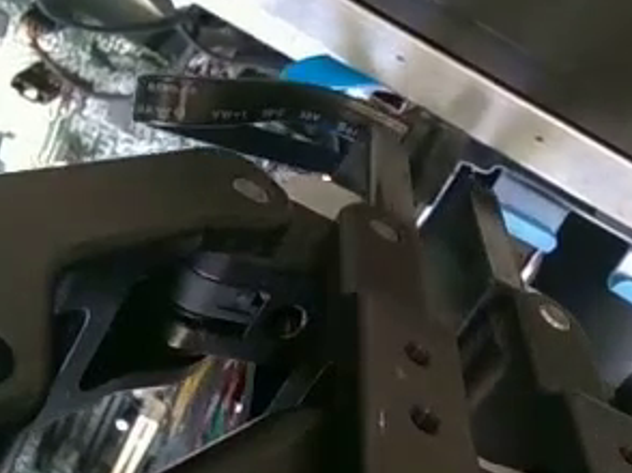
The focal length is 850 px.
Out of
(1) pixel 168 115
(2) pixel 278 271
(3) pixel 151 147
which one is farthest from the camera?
(3) pixel 151 147

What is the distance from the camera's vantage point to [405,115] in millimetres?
155

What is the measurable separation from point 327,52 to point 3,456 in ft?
0.322

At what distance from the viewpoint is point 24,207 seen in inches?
3.46

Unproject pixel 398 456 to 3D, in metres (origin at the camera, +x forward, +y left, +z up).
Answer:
(0.075, -0.007, -0.020)

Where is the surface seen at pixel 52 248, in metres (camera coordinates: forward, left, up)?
(0.084, 0.025, -0.001)

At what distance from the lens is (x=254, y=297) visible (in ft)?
0.348

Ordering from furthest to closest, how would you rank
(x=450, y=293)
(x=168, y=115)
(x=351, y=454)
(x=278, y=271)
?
(x=168, y=115), (x=450, y=293), (x=278, y=271), (x=351, y=454)

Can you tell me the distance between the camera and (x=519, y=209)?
0.165 meters

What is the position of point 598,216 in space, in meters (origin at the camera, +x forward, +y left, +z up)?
(0.165, -0.056, 0.004)

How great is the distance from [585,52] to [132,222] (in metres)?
0.083

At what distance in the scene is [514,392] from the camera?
0.346 feet

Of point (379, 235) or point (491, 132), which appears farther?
point (491, 132)

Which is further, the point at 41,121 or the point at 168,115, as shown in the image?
the point at 41,121

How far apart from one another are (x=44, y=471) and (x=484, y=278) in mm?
398

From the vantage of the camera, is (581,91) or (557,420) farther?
(581,91)

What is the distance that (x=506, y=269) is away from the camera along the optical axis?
5.04 inches

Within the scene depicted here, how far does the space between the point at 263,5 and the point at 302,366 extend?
69 millimetres

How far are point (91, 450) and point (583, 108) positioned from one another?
36.6cm

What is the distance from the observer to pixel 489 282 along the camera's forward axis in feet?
0.407

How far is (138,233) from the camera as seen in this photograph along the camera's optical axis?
0.301 feet

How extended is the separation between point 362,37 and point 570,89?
0.121 ft

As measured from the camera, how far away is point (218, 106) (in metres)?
0.154
